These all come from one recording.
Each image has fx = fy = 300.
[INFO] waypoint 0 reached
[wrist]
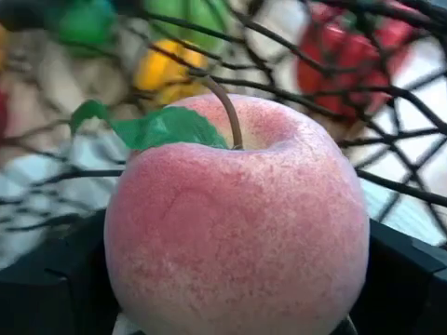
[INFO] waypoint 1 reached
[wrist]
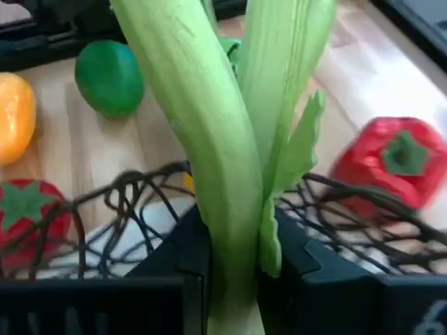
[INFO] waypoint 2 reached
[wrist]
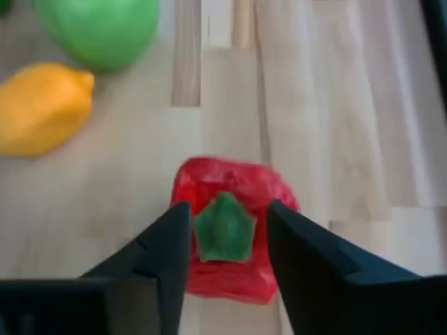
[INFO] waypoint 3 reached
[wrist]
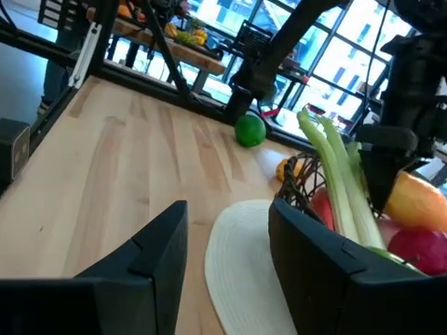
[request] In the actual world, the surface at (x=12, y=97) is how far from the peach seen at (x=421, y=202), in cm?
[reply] approximately 249.7 cm
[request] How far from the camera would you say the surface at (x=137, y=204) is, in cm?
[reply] approximately 35.8 cm
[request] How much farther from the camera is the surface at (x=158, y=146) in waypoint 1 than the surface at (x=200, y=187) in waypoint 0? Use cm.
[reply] 25.2 cm
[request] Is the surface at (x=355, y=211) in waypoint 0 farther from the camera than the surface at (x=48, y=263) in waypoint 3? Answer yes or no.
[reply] no
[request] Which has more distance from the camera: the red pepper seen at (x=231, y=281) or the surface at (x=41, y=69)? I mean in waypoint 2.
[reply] the surface at (x=41, y=69)
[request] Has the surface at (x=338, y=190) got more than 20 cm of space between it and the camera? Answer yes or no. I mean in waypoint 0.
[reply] no
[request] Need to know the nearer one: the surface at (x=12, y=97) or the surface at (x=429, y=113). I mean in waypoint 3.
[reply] the surface at (x=429, y=113)
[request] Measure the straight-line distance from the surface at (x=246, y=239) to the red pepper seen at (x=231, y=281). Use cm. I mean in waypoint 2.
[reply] approximately 1.9 cm
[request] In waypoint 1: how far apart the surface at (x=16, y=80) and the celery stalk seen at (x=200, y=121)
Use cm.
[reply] approximately 31.4 cm
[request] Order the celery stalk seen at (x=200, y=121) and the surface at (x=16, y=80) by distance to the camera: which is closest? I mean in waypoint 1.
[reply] the celery stalk seen at (x=200, y=121)
